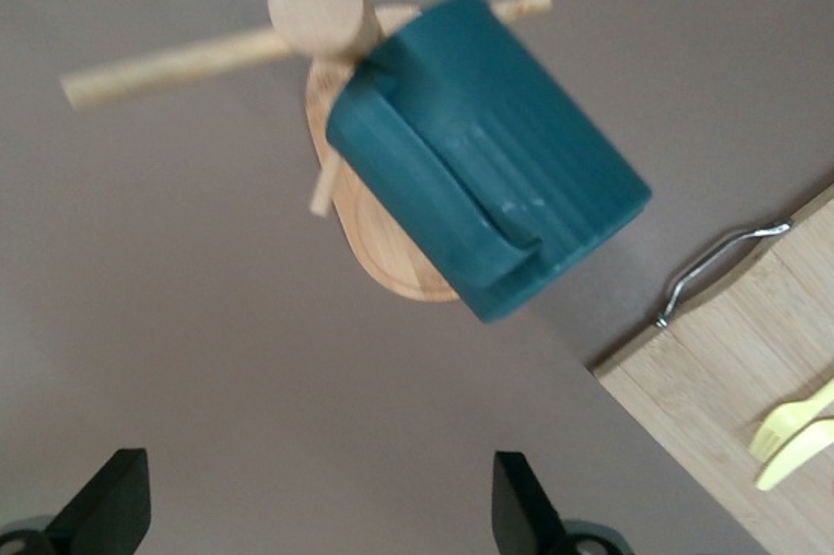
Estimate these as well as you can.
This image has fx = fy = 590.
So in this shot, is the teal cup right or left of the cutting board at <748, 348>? left
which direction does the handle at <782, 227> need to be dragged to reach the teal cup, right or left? left
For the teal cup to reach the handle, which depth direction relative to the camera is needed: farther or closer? farther
